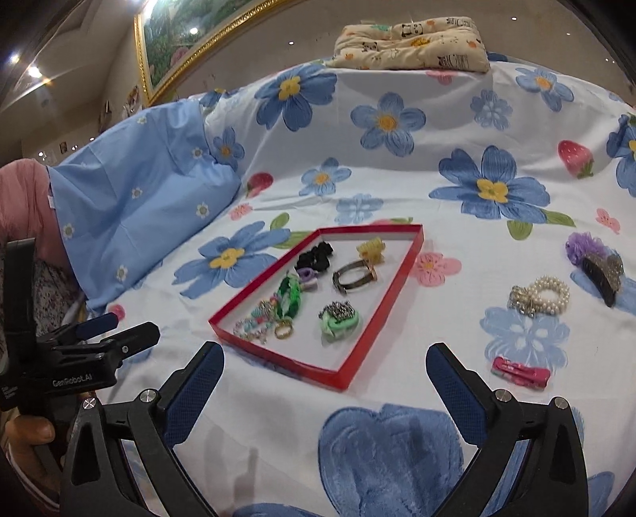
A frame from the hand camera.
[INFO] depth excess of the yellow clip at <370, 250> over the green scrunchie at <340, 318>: 9 centimeters
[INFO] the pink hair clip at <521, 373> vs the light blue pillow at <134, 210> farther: the light blue pillow
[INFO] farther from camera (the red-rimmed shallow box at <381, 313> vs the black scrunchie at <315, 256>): the black scrunchie
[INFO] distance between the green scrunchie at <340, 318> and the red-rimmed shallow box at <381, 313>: 4 centimeters
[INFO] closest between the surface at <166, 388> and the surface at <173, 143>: the surface at <166, 388>
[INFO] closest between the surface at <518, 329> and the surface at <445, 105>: the surface at <518, 329>
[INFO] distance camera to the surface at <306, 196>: 61 centimeters
